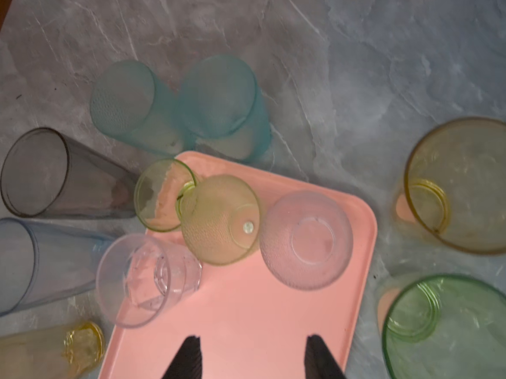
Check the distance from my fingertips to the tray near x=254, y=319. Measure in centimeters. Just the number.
25.6
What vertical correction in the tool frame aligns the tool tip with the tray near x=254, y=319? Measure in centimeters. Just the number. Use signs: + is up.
-18.9
